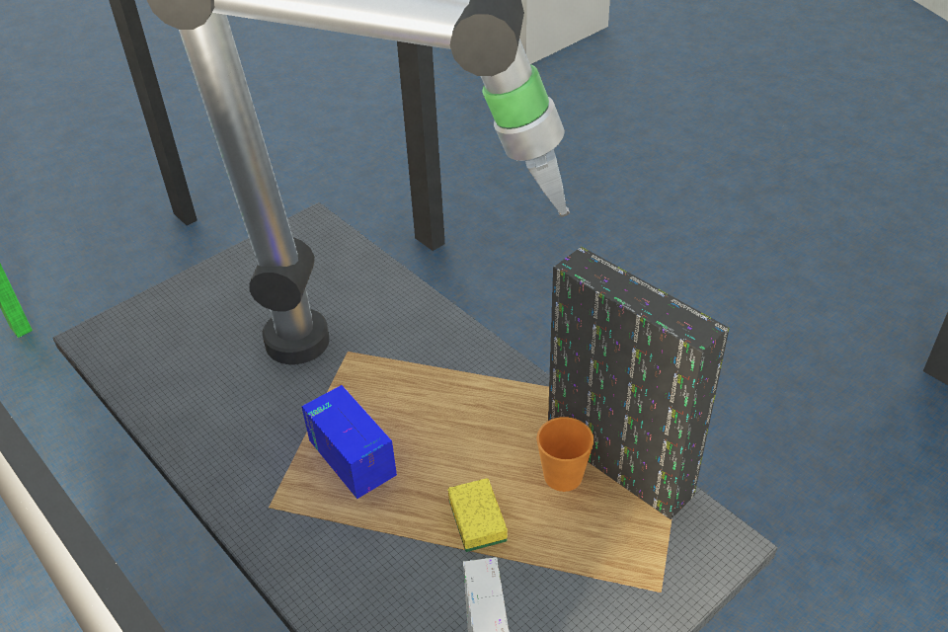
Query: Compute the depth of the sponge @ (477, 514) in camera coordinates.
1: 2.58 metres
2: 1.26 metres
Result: 2
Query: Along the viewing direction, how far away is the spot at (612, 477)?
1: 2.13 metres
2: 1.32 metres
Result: 2
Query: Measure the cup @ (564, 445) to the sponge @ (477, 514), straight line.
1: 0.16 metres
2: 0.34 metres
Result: 1
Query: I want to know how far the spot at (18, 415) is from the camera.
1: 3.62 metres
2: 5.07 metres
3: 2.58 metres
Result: 3
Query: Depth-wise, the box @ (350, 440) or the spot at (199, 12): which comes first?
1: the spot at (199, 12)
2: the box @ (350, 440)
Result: 1
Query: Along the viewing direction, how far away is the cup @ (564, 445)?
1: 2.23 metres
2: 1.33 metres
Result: 2
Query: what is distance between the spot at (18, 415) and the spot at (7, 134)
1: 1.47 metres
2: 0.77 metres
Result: 1
